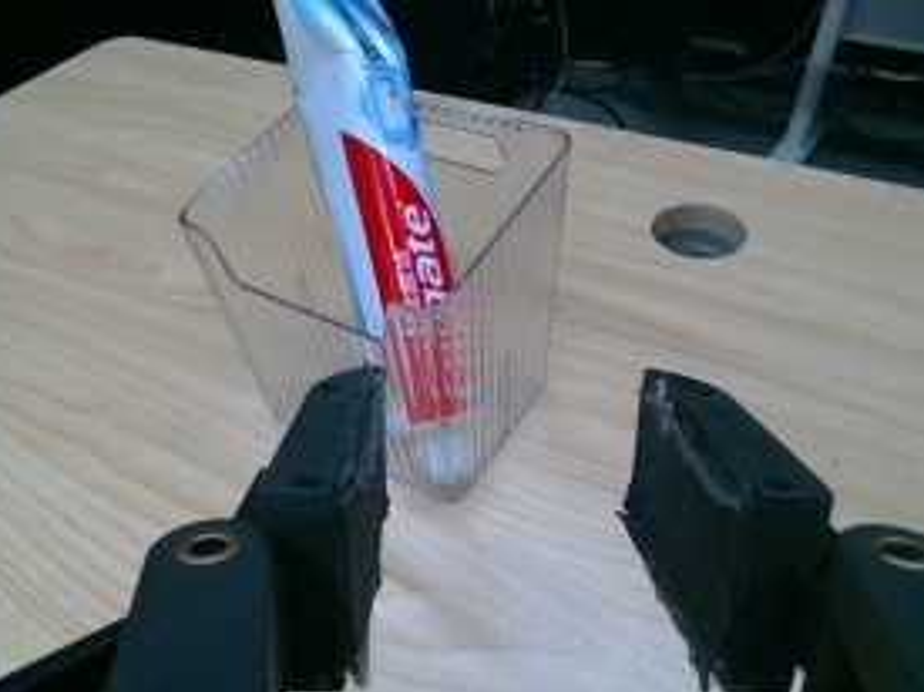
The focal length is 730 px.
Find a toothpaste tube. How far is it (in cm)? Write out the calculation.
Location: (347, 45)
Opposite edges: (330, 219), (432, 194)
Size in pixels = √((432 - 330)² + (219 - 194)²) = 105 px
Physical size ≈ 3.7 cm
Depth = focal length · physical size / size in pixels = 730 · 3.7 / 105 = 25.7 cm
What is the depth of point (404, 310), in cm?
20.8
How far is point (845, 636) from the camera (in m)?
0.066
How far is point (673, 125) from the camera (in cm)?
165.8
